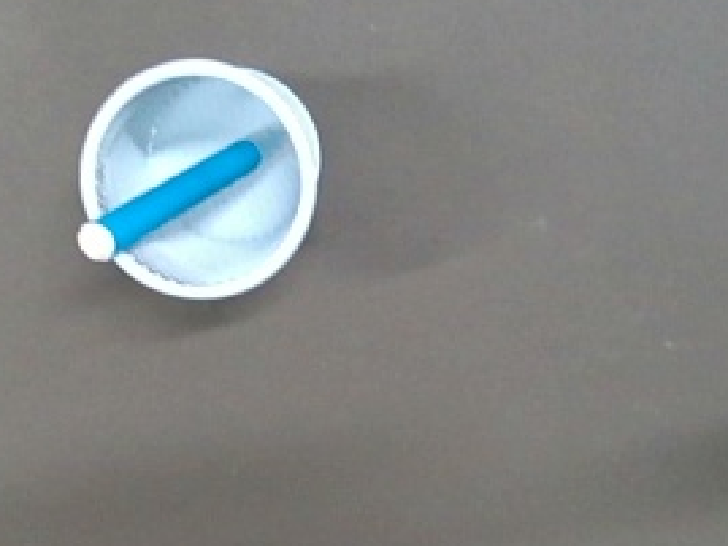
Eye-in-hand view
(1) The spot at pixel x=667, y=168 — depth?
Options: 9 inches | 20 inches
Solution: 20 inches
(2) The spot at pixel x=642, y=325 — depth?
Options: 20 inches | 4 inches | 44 inches | 9 inches
Solution: 20 inches
(3) The spot at pixel x=607, y=495 — depth?
Options: 67 inches | 37 inches | 21 inches
Solution: 21 inches
(4) The spot at pixel x=201, y=471 — depth?
Options: 32 inches | 21 inches
Solution: 21 inches
(5) The spot at pixel x=204, y=287 — depth?
Options: 4 inches | 16 inches | 8 inches
Solution: 16 inches
(6) The spot at pixel x=453, y=260 — depth?
Options: 31 inches | 20 inches | 49 inches | 76 inches
Solution: 20 inches
(7) How far from the camera would you say the spot at pixel x=594, y=82 is?
Options: 13 inches | 9 inches | 19 inches | 29 inches
Solution: 19 inches
